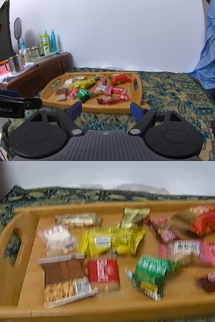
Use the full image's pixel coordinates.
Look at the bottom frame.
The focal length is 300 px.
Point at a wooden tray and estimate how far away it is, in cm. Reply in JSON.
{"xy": [103, 313], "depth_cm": 27.5}
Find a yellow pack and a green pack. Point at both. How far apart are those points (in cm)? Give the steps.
Yellow pack: pixel (111, 240), depth ≈ 36.9 cm
Green pack: pixel (152, 271), depth ≈ 30.8 cm
Difference in the image plane ≈ 5.5 cm
Depth difference = 36.9 - 30.8 = 6.1 cm
Total distance = √(difference in the image plane² + depth difference²) = √(5.5² + 6.1²) = 8.2 cm
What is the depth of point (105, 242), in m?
0.37
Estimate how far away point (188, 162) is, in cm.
64.9
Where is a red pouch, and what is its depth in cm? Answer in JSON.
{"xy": [209, 222], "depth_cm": 40.6}
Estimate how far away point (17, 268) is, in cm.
34.8
